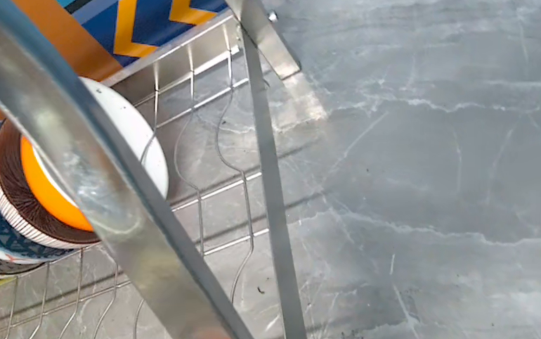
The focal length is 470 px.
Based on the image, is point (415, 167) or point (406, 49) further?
point (406, 49)

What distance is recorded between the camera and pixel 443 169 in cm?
30.8

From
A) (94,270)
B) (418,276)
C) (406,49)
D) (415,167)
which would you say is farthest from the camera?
(94,270)

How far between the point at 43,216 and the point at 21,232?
0.02 metres

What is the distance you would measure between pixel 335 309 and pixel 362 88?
0.16m

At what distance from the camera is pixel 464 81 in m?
0.33

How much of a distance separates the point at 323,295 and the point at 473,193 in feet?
0.35

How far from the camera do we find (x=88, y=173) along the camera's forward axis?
121 mm

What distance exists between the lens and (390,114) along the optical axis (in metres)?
0.34

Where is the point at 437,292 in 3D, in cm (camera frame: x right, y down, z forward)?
(9.4, 6.6, 27.6)

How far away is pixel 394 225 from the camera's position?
0.30 metres

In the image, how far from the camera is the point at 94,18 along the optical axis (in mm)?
522

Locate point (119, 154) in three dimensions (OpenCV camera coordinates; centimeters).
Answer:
(-4.0, -0.4, 12.0)

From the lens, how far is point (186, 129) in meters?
0.44

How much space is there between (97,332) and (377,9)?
13.29 inches

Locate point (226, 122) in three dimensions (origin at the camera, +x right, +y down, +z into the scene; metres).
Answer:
(-0.041, -0.039, 0.419)

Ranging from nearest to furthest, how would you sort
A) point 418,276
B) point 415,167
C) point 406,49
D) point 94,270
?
1. point 418,276
2. point 415,167
3. point 406,49
4. point 94,270

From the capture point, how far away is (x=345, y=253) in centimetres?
31.2

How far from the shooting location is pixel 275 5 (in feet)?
1.51

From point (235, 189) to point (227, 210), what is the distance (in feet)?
0.06

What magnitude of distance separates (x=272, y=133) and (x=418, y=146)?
0.375 feet

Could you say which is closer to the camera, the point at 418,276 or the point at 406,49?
the point at 418,276
